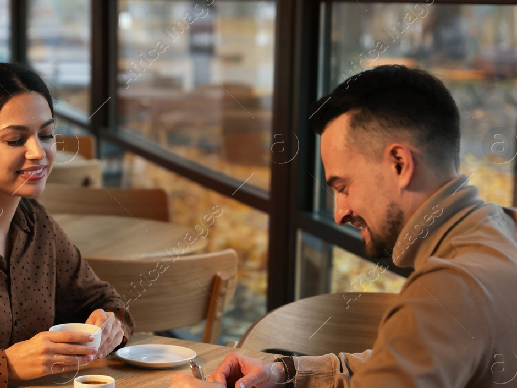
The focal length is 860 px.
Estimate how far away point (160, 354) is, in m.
1.767
